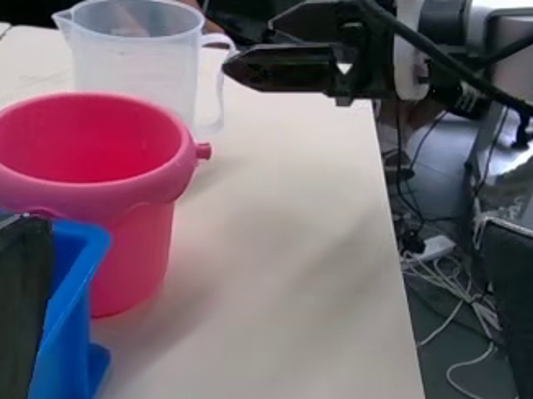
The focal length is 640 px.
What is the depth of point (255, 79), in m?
0.411
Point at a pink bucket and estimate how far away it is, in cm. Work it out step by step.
Location: (105, 159)
Endpoints: (33, 100), (169, 250)
Size in the image = sqrt((169 - 33)^2 + (250 - 100)^2) = 202 px
Physical size ≈ 11.1 cm
Distance from the camera = focal length * physical size / size in the image = 640 * 11.1 / 202 = 35.2 cm
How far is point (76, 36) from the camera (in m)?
0.429
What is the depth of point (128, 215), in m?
0.293
